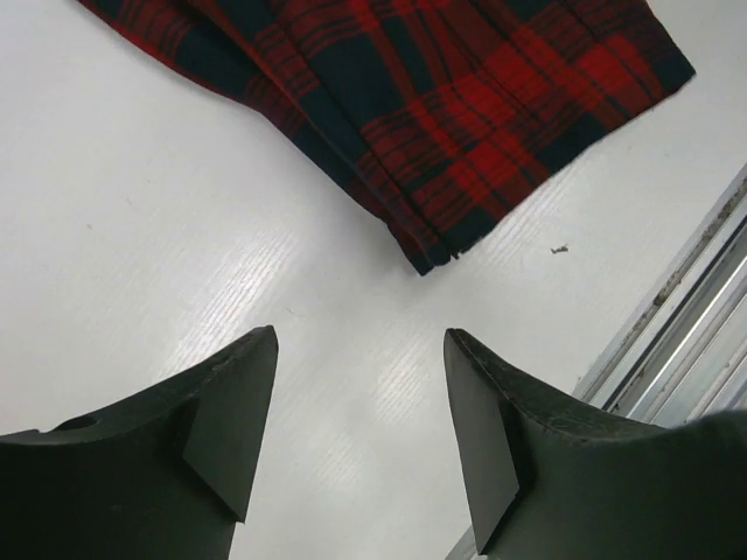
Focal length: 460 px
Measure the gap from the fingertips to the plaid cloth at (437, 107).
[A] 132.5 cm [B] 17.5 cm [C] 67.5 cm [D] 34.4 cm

[B] 17.5 cm

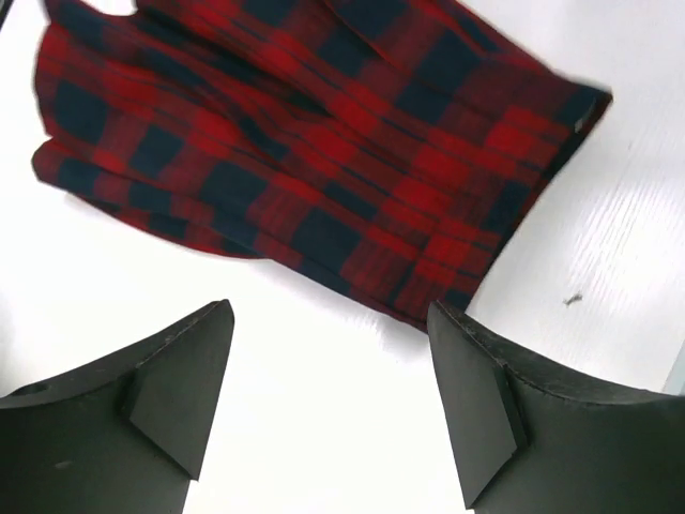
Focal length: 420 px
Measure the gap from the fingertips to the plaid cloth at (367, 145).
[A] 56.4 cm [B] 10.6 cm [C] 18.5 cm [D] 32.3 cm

[C] 18.5 cm

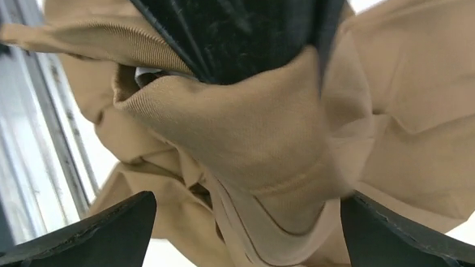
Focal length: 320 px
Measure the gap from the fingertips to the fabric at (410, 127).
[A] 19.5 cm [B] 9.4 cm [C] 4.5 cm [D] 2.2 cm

[A] 19.5 cm

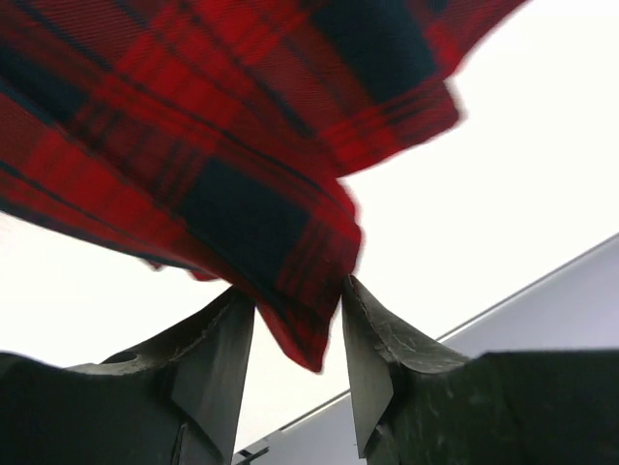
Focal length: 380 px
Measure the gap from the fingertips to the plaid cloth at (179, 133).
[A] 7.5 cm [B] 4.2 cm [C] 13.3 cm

[A] 7.5 cm

